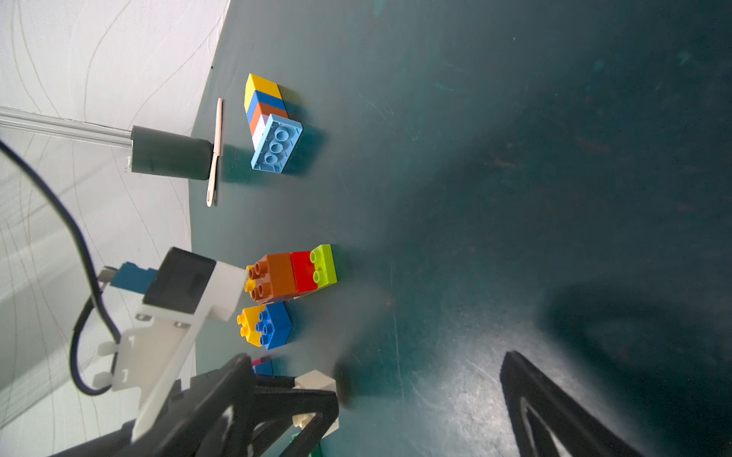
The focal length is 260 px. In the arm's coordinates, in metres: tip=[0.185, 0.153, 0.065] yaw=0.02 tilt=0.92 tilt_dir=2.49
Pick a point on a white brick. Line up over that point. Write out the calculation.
White brick: at (315, 381)
Spot straight below the gripper: (453, 332)
Error right in the picture ≈ -0.110 m
Error up in the picture ≈ -0.058 m
Picture right, in the arm's axes = (cos(yaw), sin(yaw)) = (cos(0.02), sin(0.02)) = (1.000, 0.020)
Picture up, in the arm's axes = (-sin(yaw), cos(yaw)) = (-0.020, 1.000)
Move = error right · picture right + error up · picture up = -0.110 · (1.000, 0.020) + (-0.058) · (-0.020, 1.000) = (-0.109, -0.060) m
New position = tip + move = (0.185, 0.153) + (-0.109, -0.060) = (0.076, 0.093) m
Distance to move = √((-0.109)² + (-0.060)²) = 0.124 m
Lined up before moving (within 0.02 m)? 0.124 ≥ 0.02, so no
